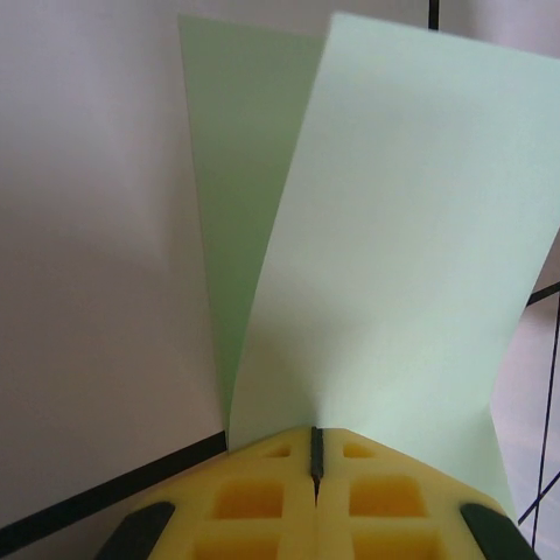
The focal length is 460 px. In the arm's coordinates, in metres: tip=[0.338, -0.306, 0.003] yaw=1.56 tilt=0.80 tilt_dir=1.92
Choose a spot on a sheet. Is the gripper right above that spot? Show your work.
Sheet: pixel (428, 233)
Spot straight below the gripper: (308, 446)
Offset right in the picture ≈ 0.038 m
Offset up in the picture ≈ 0.041 m
Picture right, in the arm's axes = (cos(yaw), sin(yaw)) = (cos(1.56), sin(1.56)) = (0.011, 1.000)
Picture up, in the arm's axes = (-sin(yaw), cos(yaw)) = (-1.000, 0.011)
Move = offset right × picture right + offset up × picture up = 0.038 × (0.011, 1.000) + 0.041 × (-1.000, 0.011) = (-0.041, 0.038) m
Goal = tip + move = (0.338, -0.306) + (-0.041, 0.038) = (0.297, -0.268) m
Length of the move = √((-0.041)² + 0.038²) = 0.056 m
Lined up (within 0.02 m)? 0.056 ≥ 0.02, so no
